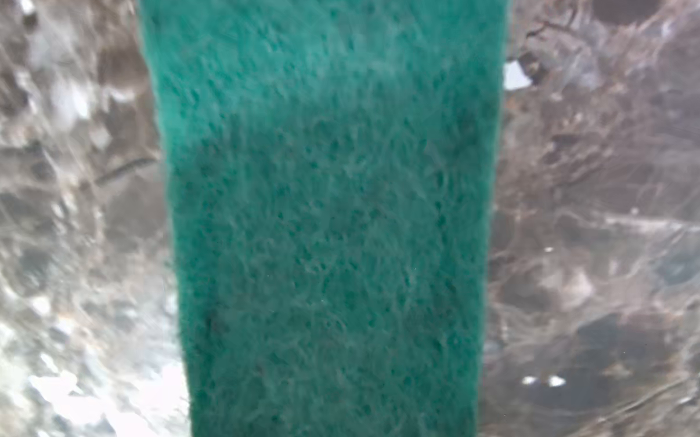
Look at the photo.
Say which is nearer to the lens: pixel (686, 139) or pixel (340, 93). Return JSON. -> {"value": "pixel (340, 93)"}
Could you estimate how far the brown marble tabletop near (696, 246) is from the camera (centimeters)? Return JSON. -> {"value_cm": 10.5}
How far does pixel (274, 316) sit from the brown marble tabletop near (696, 246) (centimeters)? Return JSON. -> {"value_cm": 11.2}
Tell me how far into the scene pixel (515, 243) sits, measured from the camera. Report lengths in centimeters. Return JSON. -> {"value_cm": 10.4}
If I'm looking through this camera, how far away is pixel (135, 41) (centimeters)? Return JSON. -> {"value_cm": 9.5}
